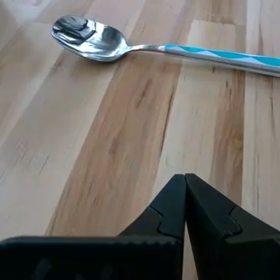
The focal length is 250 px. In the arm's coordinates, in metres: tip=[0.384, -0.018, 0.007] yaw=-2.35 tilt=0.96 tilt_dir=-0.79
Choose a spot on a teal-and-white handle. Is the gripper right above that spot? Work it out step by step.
Teal-and-white handle: pixel (225, 57)
Where the gripper would land: (183, 201)
Offset right in the picture ~ 0.032 m
Offset up in the picture ~ 0.097 m
Picture right, in the arm's axes = (cos(yaw), sin(yaw)) = (cos(-2.35), sin(-2.35)) = (-0.703, -0.711)
Picture up, in the arm's axes = (-sin(yaw), cos(yaw)) = (0.711, -0.703)
Move = offset right * picture right + offset up * picture up = 0.032 * (-0.703, -0.711) + 0.097 * (0.711, -0.703) = (0.046, -0.091) m
Goal = tip + move = (0.384, -0.018) + (0.046, -0.091) = (0.430, -0.109) m
Distance to move = sqrt(0.046**2 + (-0.091)**2) = 0.102 m
Lined up (within 0.02 m)? 0.102 >= 0.02, so no
